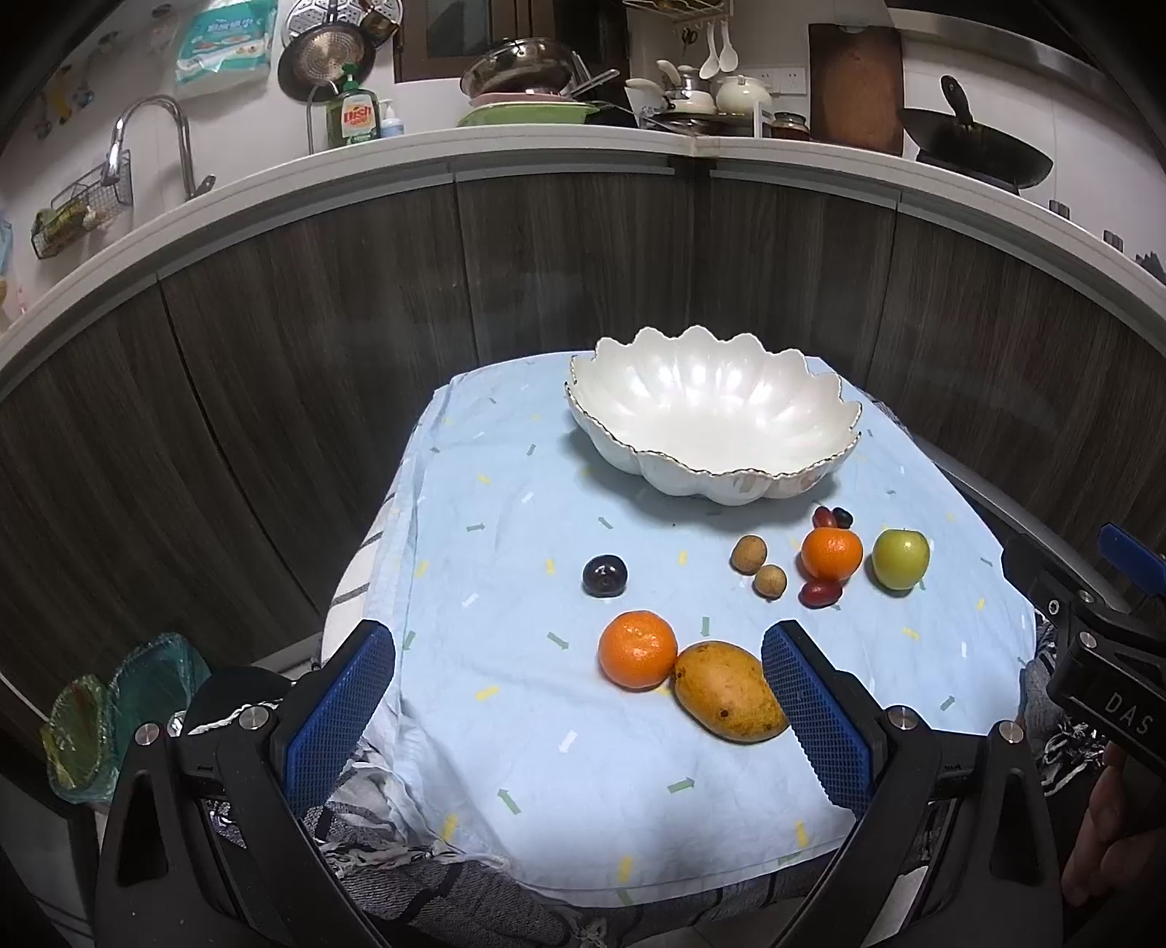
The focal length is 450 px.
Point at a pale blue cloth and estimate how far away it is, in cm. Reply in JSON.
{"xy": [511, 730], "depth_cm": 22.3}
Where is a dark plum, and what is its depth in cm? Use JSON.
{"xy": [603, 574], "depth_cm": 28.7}
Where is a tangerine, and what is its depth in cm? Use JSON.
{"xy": [638, 650], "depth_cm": 22.7}
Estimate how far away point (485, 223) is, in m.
0.517
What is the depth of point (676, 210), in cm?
66.8
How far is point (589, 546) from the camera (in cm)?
33.4
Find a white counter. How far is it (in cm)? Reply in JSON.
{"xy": [554, 146], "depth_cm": 47.9}
